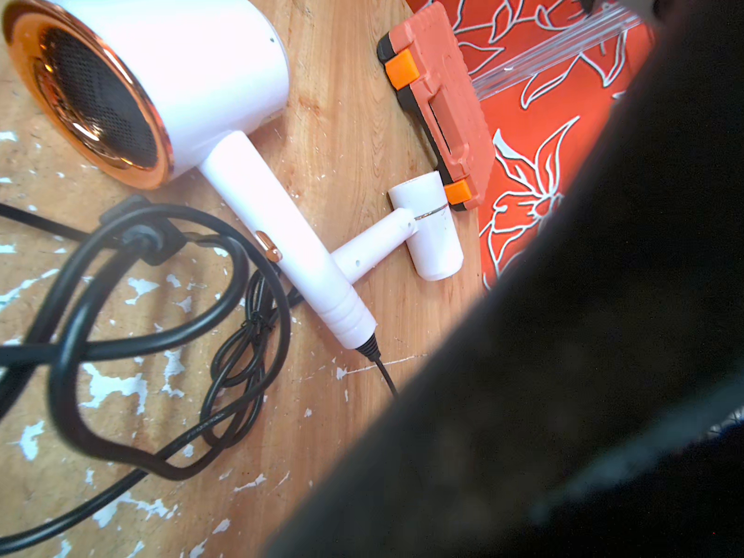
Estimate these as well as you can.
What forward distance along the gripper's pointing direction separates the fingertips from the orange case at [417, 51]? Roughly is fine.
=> Roughly 406 millimetres
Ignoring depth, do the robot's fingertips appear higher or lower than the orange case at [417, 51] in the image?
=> Lower
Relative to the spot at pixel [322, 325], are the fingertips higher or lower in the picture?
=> Lower
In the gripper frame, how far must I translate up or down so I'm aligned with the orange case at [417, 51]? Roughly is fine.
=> 144 millimetres up
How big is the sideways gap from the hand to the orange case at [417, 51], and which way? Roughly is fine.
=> 5 millimetres to the left
